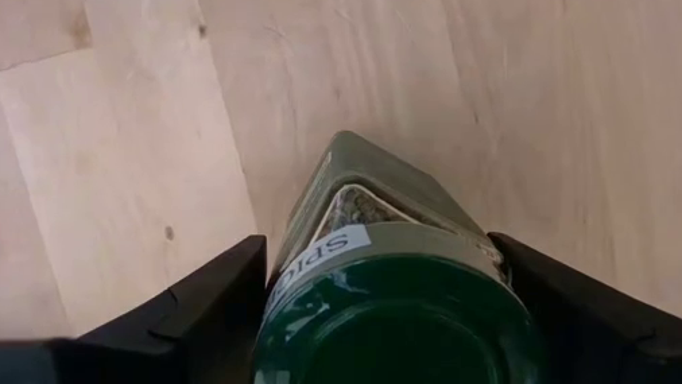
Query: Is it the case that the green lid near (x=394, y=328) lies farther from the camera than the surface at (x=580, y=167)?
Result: no
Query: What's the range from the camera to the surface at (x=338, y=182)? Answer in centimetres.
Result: Close to 9 centimetres.
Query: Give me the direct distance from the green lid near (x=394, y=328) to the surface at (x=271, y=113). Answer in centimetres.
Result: About 13 centimetres.
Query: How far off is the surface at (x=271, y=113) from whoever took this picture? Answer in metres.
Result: The depth is 0.18 metres.
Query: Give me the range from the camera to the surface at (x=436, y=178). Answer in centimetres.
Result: 18 centimetres or so.
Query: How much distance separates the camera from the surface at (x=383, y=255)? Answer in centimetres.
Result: 6 centimetres.
